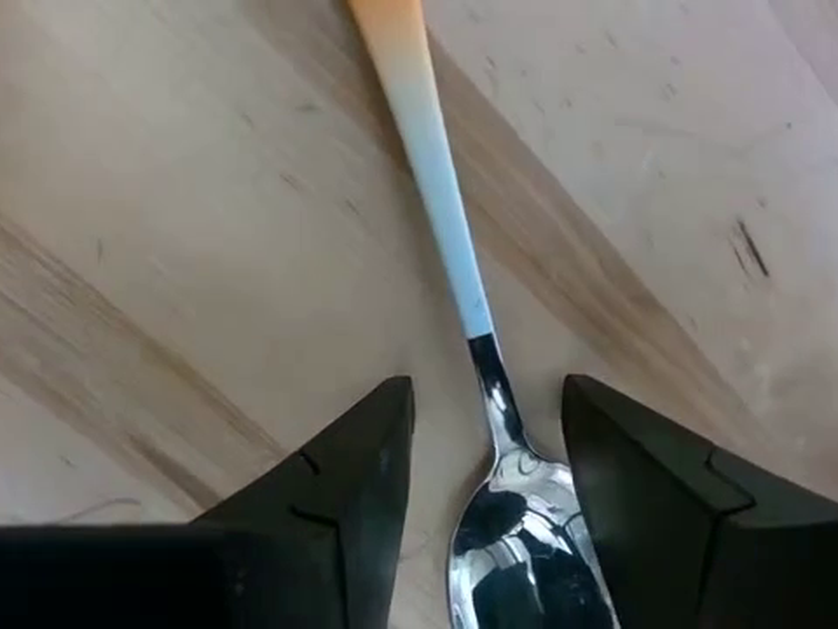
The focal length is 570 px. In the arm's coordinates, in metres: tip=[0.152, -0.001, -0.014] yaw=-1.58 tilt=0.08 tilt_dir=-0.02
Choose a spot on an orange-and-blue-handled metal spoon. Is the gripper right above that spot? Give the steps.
Orange-and-blue-handled metal spoon: pixel (446, 228)
Going straight down, the gripper lands at: (499, 410)
Offset right in the picture ~ -0.010 m
Offset up in the picture ~ 0.035 m
Picture right, in the arm's axes = (cos(yaw), sin(yaw)) = (cos(-1.58), sin(-1.58)) = (-0.009, -1.000)
Picture up, in the arm's axes = (-sin(yaw), cos(yaw)) = (1.000, -0.009)
Move = offset right * picture right + offset up * picture up = -0.010 * (-0.009, -1.000) + 0.035 * (1.000, -0.009) = (0.035, 0.010) m
Goal = tip + move = (0.152, -0.001) + (0.035, 0.010) = (0.187, 0.009) m
Length of the move = sqrt(0.035**2 + 0.010**2) = 0.036 m
Lined up (within 0.02 m)? 0.036 >= 0.02, so no
